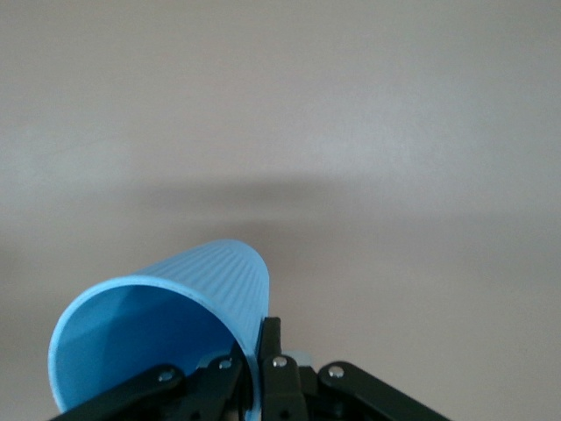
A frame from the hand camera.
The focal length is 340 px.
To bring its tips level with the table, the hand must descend 0.261m.
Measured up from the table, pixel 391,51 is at 0.000m.
